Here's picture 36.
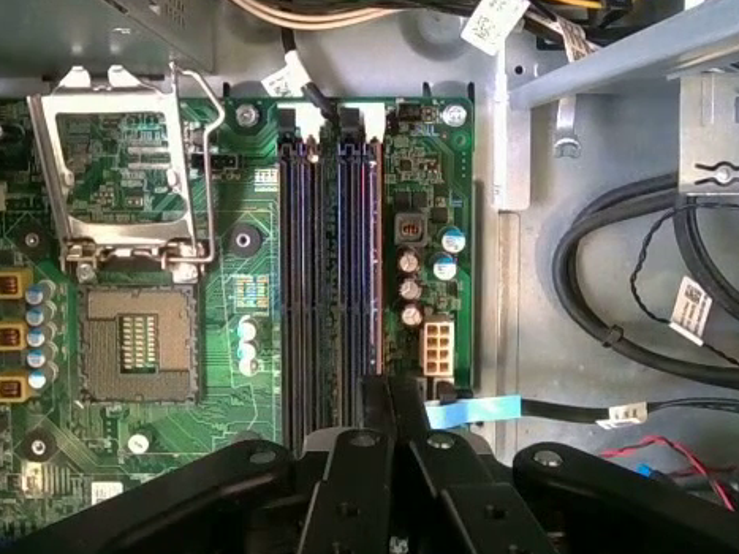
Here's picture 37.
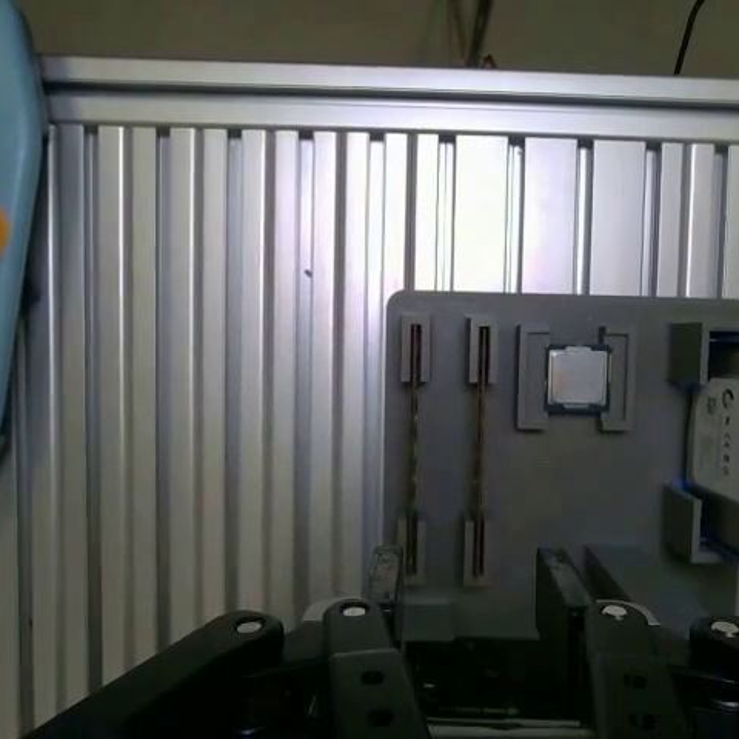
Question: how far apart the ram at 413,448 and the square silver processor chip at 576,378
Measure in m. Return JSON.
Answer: {"answer_m": 0.098}

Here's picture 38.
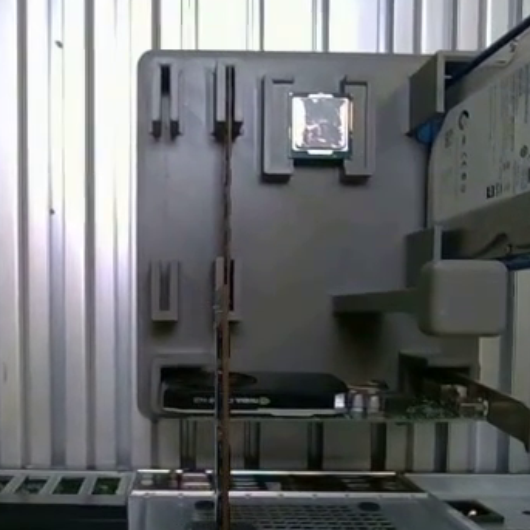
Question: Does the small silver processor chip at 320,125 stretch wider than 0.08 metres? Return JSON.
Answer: {"answer": false}

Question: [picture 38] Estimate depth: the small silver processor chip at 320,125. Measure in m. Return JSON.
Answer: {"answer_m": 0.345}

